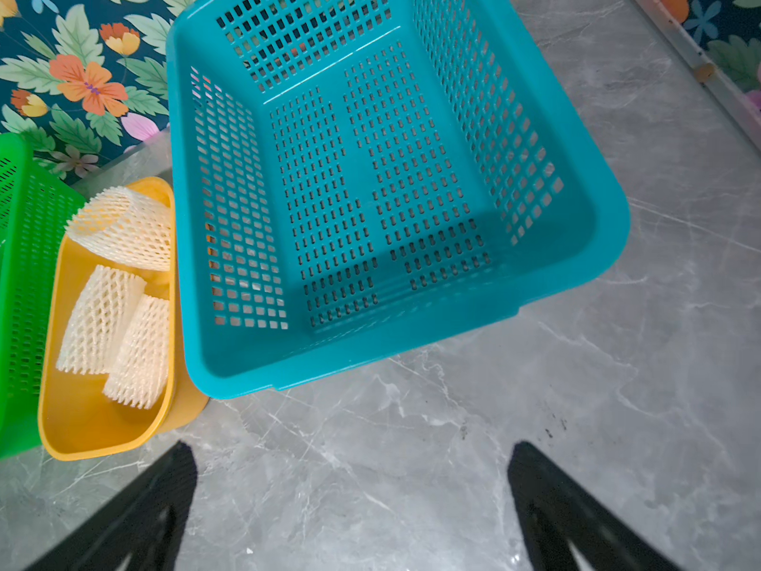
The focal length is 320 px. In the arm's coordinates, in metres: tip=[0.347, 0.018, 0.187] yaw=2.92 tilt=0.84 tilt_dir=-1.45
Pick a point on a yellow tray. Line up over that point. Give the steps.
Yellow tray: at (94, 435)
Going straight down, the gripper lands at: (423, 417)
Error right in the image ≈ -0.314 m
Error up in the image ≈ -0.026 m
Image right, in the arm's axes = (cos(yaw), sin(yaw)) = (cos(2.92), sin(2.92)) = (-0.976, 0.220)
Image up, in the arm's axes = (-sin(yaw), cos(yaw)) = (-0.220, -0.976)
Move = error right × image right + error up × image up = -0.314 × (-0.976, 0.220) + (-0.026) × (-0.220, -0.976) = (0.312, -0.044) m
New position = tip + move = (0.347, 0.018) + (0.312, -0.044) = (0.659, -0.026) m
Distance to move = √(0.312² + (-0.044)²) = 0.315 m
Already lined up (within 0.02 m)? 0.315 ≥ 0.02, so no
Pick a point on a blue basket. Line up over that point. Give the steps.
Blue basket: at (366, 197)
Going straight down, the gripper lands at: (423, 417)
Error right in the image ≈ -0.041 m
Error up in the image ≈ 0.186 m
Image right, in the arm's axes = (cos(yaw), sin(yaw)) = (cos(2.92), sin(2.92)) = (-0.976, 0.220)
Image up, in the arm's axes = (-sin(yaw), cos(yaw)) = (-0.220, -0.976)
Move = error right × image right + error up × image up = -0.041 × (-0.976, 0.220) + 0.186 × (-0.220, -0.976) = (-0.001, -0.191) m
New position = tip + move = (0.347, 0.018) + (-0.001, -0.191) = (0.346, -0.173) m
Distance to move = √((-0.001)² + (-0.191)²) = 0.191 m
Already lined up (within 0.02 m)? 0.191 ≥ 0.02, so no
